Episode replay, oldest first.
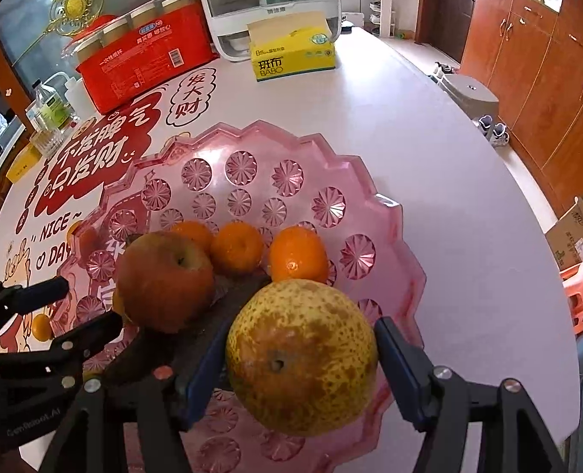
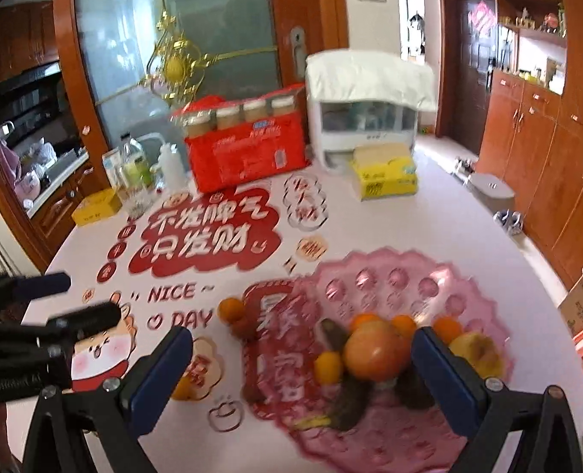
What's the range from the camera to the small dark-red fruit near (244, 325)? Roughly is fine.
31 cm
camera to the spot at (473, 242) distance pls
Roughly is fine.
40 cm
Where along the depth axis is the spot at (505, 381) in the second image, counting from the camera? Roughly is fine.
16 cm
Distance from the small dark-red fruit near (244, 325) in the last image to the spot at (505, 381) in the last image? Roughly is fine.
31 cm
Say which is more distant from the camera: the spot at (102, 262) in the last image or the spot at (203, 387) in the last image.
The spot at (102, 262) in the last image
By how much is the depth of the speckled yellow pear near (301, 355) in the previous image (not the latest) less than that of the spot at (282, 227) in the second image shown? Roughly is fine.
41 cm
